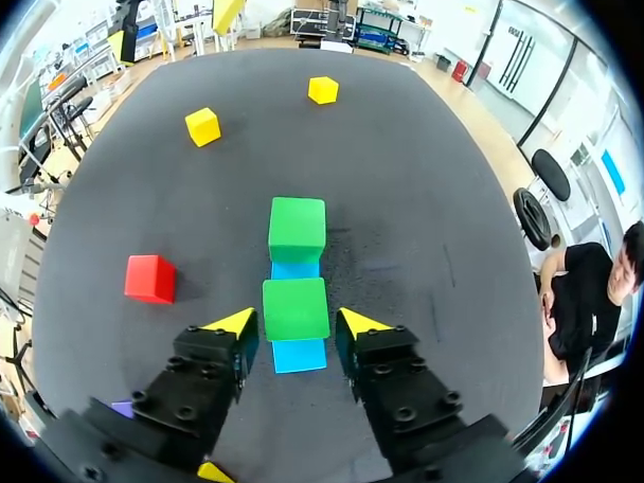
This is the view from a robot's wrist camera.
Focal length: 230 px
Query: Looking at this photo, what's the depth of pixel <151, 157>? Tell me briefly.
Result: I'd say 19.5 cm.
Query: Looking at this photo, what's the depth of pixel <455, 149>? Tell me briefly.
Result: I'd say 27.8 cm.
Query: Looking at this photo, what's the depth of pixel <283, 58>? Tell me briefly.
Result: I'd say 34.2 cm.
